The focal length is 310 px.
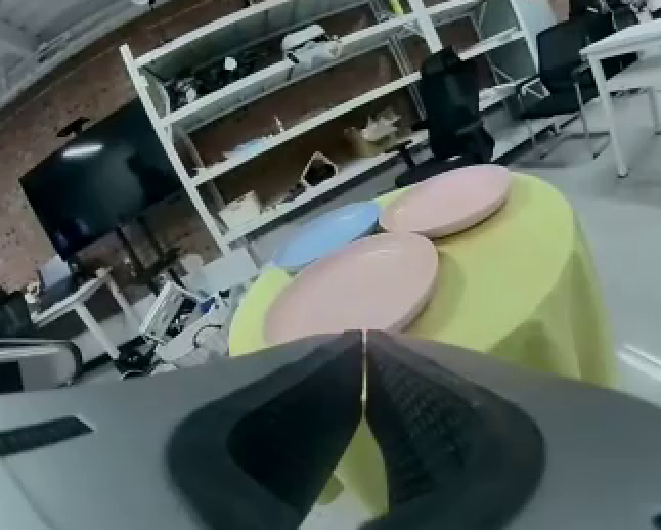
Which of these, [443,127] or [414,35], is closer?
[443,127]

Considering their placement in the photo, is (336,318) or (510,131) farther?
(510,131)

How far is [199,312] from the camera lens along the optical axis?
1485mm

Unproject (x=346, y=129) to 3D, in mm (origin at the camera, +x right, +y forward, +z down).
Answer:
(105, 2076, -964)

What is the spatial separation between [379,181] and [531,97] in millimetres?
1656

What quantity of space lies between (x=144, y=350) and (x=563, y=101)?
3500 millimetres

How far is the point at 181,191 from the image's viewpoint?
6.607 ft

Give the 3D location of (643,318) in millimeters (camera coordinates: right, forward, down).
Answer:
(1003, 749, 246)

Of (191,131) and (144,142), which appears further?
(191,131)

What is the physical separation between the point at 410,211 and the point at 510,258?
27.2 cm

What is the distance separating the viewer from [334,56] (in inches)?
65.36

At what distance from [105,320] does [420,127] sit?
3.198 meters

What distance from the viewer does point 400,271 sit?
424 millimetres

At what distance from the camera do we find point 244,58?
1.682 metres

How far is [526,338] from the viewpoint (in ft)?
0.877

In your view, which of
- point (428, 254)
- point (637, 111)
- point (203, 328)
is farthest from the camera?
point (637, 111)

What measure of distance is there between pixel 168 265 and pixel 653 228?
283.0 cm

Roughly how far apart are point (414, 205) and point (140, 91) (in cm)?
189.2

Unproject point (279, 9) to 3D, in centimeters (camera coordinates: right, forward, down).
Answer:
(-40.1, 161.8, -167.5)

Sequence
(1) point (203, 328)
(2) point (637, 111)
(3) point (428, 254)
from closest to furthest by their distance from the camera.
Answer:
(3) point (428, 254) → (1) point (203, 328) → (2) point (637, 111)

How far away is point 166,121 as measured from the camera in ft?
5.461

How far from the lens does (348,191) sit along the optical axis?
2.662 m

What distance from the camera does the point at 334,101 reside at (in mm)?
2365
